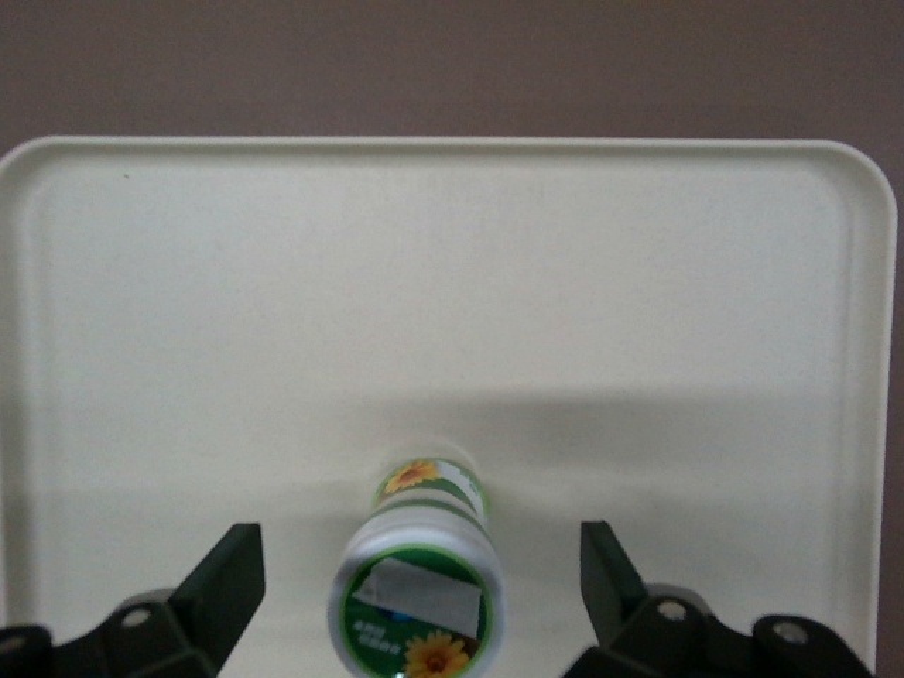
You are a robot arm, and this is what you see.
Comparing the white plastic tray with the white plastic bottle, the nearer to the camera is the white plastic bottle.
